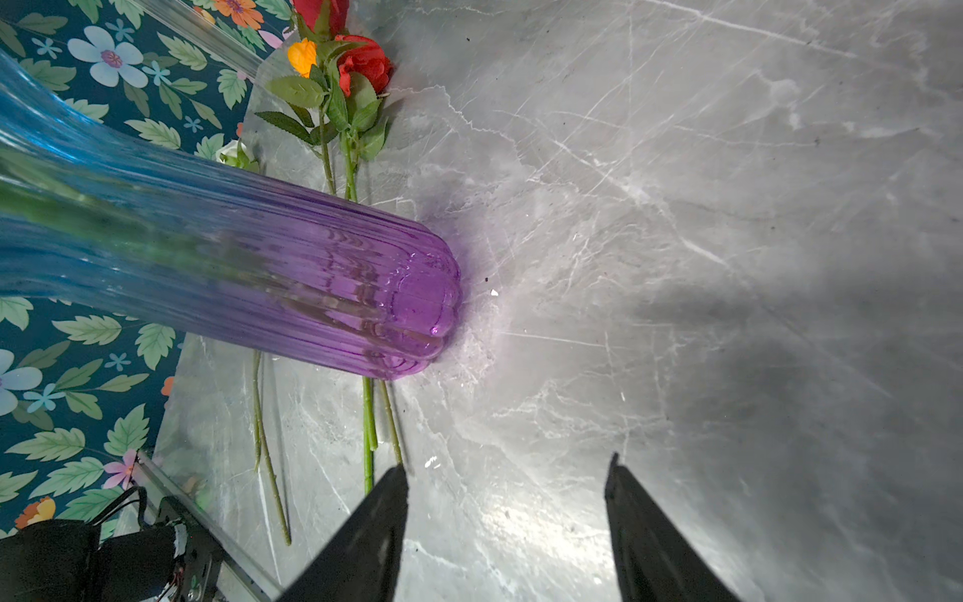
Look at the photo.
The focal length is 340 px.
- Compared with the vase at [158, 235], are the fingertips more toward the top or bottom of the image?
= bottom
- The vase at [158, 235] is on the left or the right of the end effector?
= left
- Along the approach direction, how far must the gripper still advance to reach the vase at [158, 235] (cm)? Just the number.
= 8.1
